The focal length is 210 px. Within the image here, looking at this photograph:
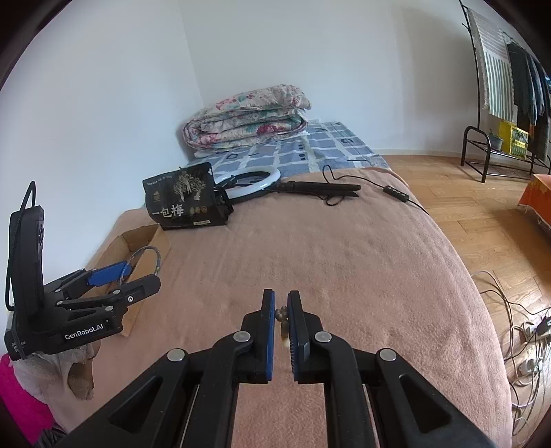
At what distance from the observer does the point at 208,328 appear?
0.922 ft

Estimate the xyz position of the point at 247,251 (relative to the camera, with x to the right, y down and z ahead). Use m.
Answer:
(-0.057, 0.022, 0.401)

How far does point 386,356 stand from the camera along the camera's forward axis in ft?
0.200

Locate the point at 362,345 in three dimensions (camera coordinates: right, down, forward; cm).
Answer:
(10.4, 12.8, 22.0)

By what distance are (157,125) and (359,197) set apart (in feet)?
3.495

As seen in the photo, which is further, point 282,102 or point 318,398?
point 282,102

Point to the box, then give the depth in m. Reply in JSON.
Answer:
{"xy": [138, 238], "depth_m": 0.463}

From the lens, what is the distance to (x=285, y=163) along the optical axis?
0.779 m

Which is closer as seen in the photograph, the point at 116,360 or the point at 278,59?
the point at 116,360

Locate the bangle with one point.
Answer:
(153,257)

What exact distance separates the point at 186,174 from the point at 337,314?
0.427 m

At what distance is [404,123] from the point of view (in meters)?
1.324

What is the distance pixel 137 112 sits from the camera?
2.365ft

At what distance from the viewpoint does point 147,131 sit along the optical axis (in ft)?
2.694

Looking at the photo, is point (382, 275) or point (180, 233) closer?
point (382, 275)

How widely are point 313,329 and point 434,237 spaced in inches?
14.87

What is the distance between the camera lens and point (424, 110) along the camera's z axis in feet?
3.936

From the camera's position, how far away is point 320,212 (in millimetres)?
455

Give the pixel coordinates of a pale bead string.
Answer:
(283, 315)

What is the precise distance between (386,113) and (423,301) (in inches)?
65.71
